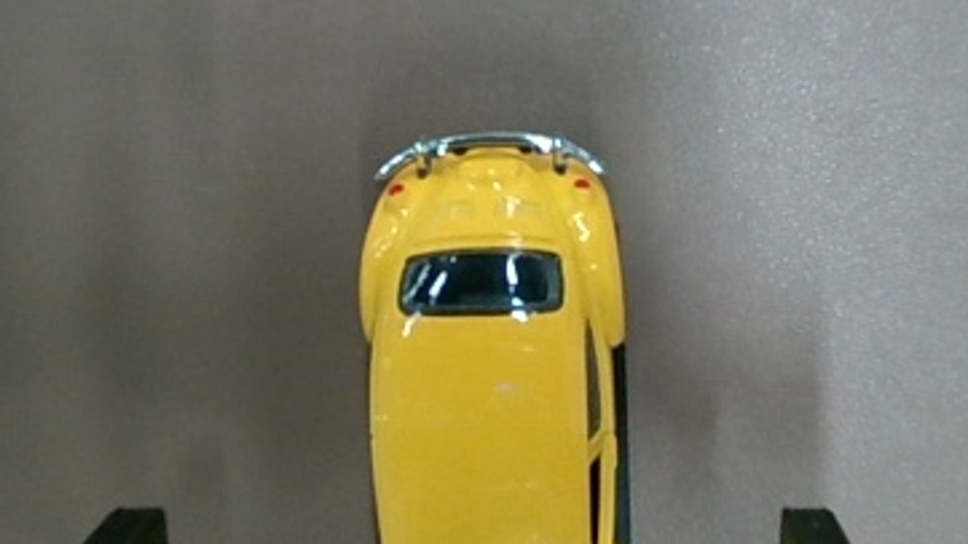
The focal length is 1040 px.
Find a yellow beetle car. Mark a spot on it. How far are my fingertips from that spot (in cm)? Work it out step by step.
Where the fingertips would meet: at (476, 530), depth ≈ 16.4 cm
Yellow beetle car: at (489, 258), depth ≈ 17.0 cm
Forward = object depth − fingertip depth = 17.0 − 16.4 = 0.6 cm
Right of the fingertips ≈ 0.2 cm
Down from the fingertips ≈ -4.3 cm
Total distance = √(forward² + right² + down²) = √(0.6² + 0.2² + (-4.3)²) = 4.3 cm
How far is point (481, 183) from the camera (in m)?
0.178
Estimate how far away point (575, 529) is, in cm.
16.6
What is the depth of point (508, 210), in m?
0.174
